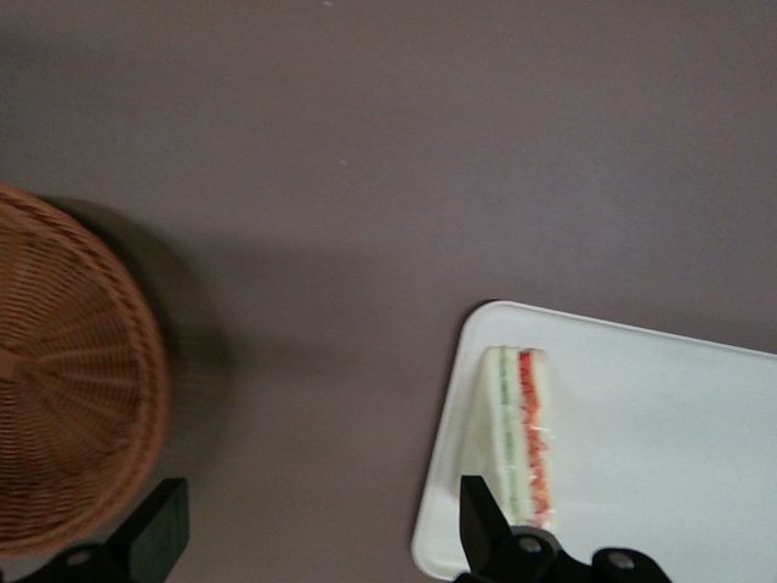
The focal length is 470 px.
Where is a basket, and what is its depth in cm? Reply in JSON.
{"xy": [73, 425], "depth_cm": 39.7}
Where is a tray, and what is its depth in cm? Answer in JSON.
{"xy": [680, 474], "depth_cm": 42.9}
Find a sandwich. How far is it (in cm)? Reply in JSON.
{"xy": [522, 440], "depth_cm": 36.2}
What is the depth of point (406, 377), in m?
0.412
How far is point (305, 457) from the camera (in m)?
0.421
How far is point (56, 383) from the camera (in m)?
0.391
